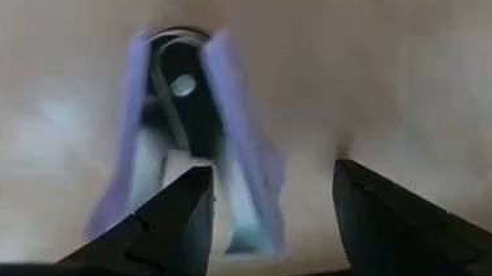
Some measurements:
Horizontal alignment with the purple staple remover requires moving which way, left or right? left
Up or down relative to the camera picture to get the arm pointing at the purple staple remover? up
